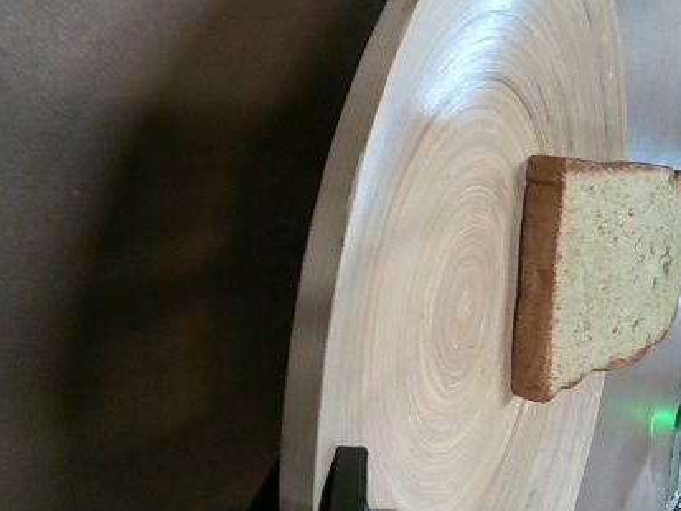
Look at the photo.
Q: Can you tell me which is farther away, the slice at <601, 274> or point <215, 309>?
A: The slice at <601, 274>.
Q: What's the camera depth reading for point <535, 297> in mm? Roughly is fine.
A: Approx. 291mm.
Q: How far into the scene is point <27, 61>, counting from the camera in mm? Roughly is fine.
A: Approx. 117mm.
Q: Next, the distance between the slice at <601, 274> and point <497, 50>. Give it in mm. Roughly is fine.
A: Approx. 138mm.
Q: From this vantage point, how far off is point <119, 295> in mm? Roughly is fine.
A: Approx. 141mm.
Q: Point <535, 297> and point <159, 493>: distance in mm? Roughly is fine.
A: Approx. 192mm.
